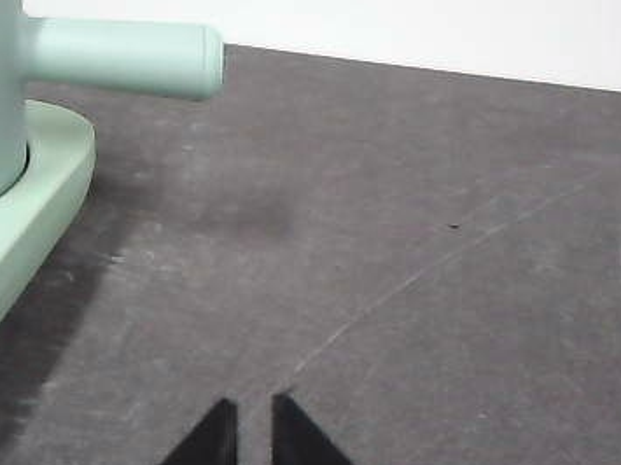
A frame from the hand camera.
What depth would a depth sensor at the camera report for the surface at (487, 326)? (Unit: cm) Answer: 38.4
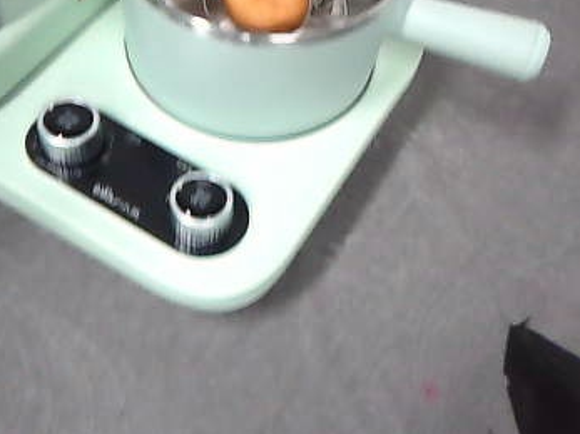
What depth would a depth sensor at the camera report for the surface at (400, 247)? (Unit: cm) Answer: 46.8
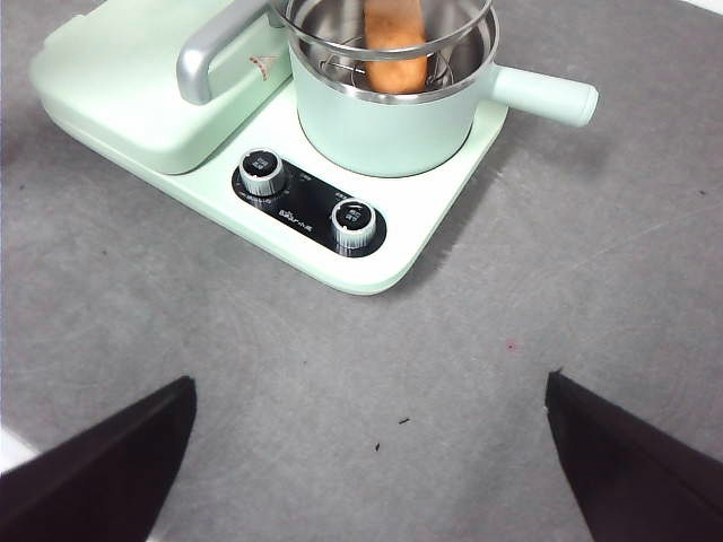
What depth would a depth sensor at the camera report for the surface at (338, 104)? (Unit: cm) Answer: 36.0
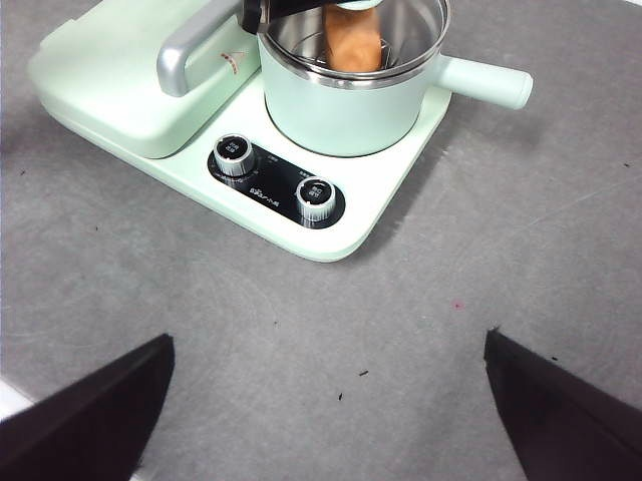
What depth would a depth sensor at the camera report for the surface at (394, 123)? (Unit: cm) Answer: 39.7
